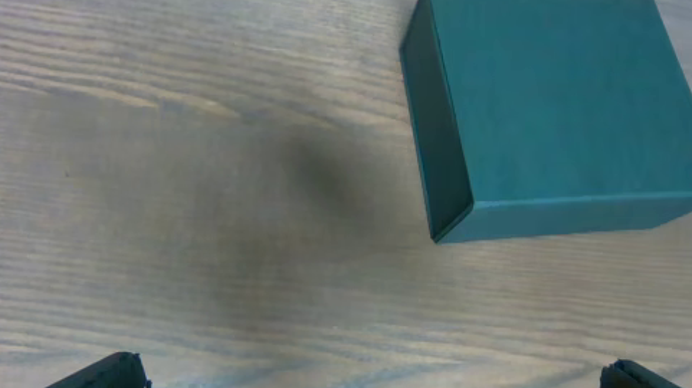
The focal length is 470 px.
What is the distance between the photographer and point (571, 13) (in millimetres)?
355

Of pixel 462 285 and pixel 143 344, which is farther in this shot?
pixel 462 285

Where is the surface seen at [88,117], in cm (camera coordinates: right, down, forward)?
(-18.8, -5.6, 35.7)

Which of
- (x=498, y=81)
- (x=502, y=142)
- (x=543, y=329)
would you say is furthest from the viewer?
(x=543, y=329)

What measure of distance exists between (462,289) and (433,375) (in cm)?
6.7

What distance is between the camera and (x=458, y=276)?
1.141 feet

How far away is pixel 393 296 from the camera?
0.335 metres

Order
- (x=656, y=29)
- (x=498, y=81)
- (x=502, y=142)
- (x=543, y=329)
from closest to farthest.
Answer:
(x=502, y=142) < (x=498, y=81) < (x=543, y=329) < (x=656, y=29)

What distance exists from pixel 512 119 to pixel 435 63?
68mm

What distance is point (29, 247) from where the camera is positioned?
0.315 meters

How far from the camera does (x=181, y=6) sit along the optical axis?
0.408 meters

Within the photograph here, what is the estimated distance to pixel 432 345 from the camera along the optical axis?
12.80 inches

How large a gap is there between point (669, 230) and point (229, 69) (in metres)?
0.403

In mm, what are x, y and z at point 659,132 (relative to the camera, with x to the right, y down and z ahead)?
(227, -44, 324)

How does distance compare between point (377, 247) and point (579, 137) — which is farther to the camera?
point (377, 247)

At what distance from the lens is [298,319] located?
32.0cm

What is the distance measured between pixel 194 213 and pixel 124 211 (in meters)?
0.047

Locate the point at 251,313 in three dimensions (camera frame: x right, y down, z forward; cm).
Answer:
(-6.4, 8.2, 31.8)

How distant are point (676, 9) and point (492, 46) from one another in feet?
1.103

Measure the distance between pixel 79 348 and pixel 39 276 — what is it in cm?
5.5

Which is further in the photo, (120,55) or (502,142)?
(120,55)

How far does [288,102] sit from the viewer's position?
386 millimetres

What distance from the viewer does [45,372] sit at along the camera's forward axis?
0.288m
